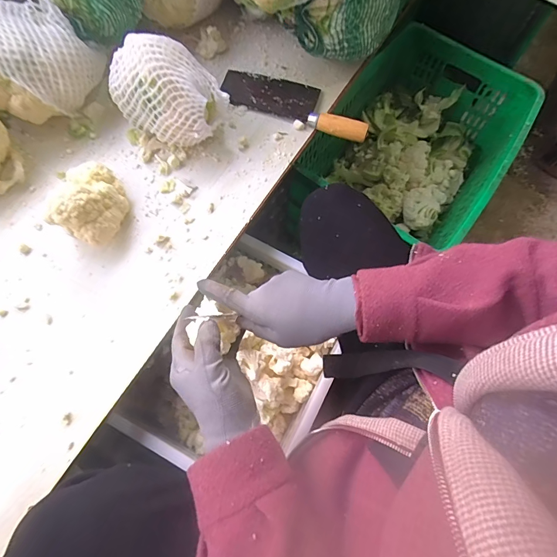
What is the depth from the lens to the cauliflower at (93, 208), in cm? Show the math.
Edges: (110, 170), (72, 235)
Actual size across the view ≈ 10.5 cm
Size in pixels = √((110 − 72)² + (235 − 170)²) = 75 px
Focal length ≈ 360 px
Distance from the camera = focal length × actual size / size in pixels = 360 × 10.5 / 75 = 50.4 cm
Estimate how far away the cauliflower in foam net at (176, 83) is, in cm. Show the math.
Edges: (113, 53), (220, 124)
Actual size across the view ≈ 19.2 cm
Size in pixels = √((220 − 113)² + (124 − 53)²) = 128 px
Distance from the camera = focal length × actual size / size in pixels = 360 × 19.2 / 128 = 54.0 cm
